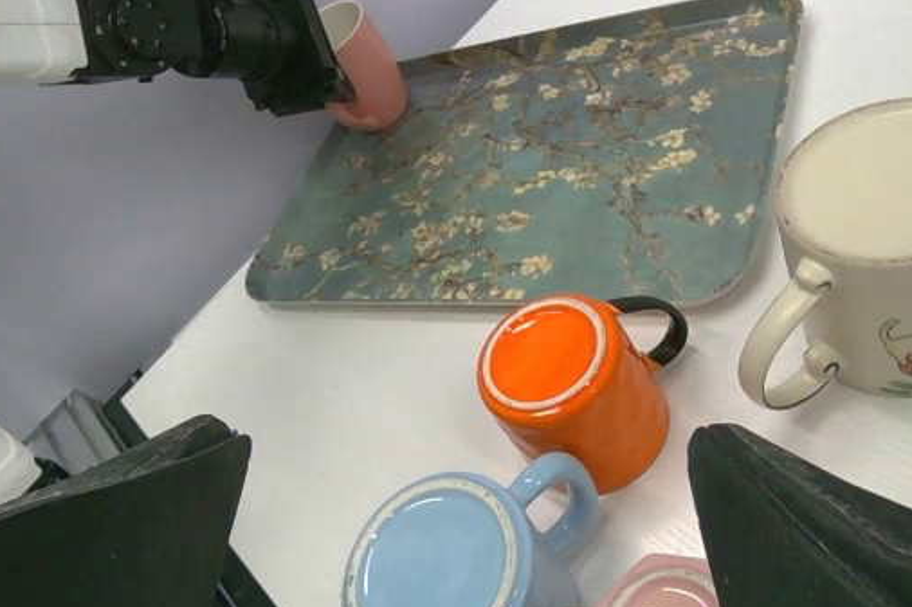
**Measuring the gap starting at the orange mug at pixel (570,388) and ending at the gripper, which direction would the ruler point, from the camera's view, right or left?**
left

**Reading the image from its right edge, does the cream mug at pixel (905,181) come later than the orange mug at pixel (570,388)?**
no

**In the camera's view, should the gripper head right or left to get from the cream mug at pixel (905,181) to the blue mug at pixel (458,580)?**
left

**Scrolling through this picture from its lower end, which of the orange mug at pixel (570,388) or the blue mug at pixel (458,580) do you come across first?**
the blue mug

